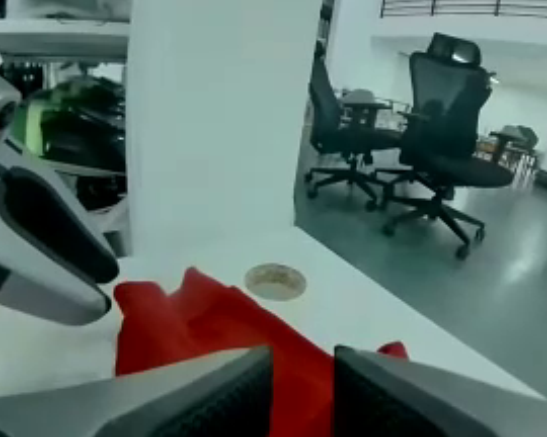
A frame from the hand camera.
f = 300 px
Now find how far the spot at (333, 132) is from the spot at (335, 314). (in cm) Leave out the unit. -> 181.1
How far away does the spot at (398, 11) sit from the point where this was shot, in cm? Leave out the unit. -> 537.9
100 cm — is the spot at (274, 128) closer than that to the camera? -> Yes
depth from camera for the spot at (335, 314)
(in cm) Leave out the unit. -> 25.9
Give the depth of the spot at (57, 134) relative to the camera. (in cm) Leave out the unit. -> 59.8
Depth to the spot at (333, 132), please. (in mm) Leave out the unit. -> 1918
